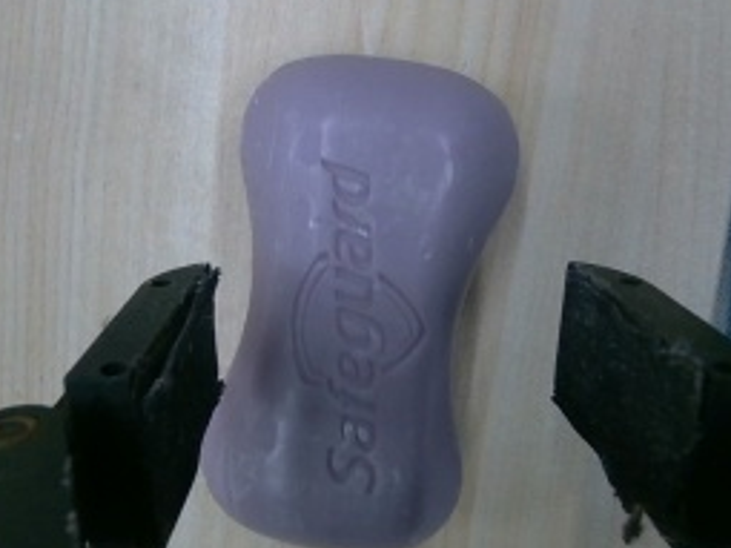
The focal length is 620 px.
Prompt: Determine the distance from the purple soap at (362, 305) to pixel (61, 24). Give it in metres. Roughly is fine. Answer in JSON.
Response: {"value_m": 0.09}

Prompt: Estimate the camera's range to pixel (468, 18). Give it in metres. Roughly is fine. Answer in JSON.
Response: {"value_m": 0.13}

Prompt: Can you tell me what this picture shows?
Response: A purple bar of Safeguard soap lies on a pale wooden surface between two dark gripper jaws.

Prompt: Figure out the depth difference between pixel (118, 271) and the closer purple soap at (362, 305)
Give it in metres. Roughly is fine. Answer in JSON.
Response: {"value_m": 0.03}

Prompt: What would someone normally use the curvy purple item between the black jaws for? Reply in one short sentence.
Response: It is used for washing hands and body.

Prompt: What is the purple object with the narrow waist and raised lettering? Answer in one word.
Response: Soap

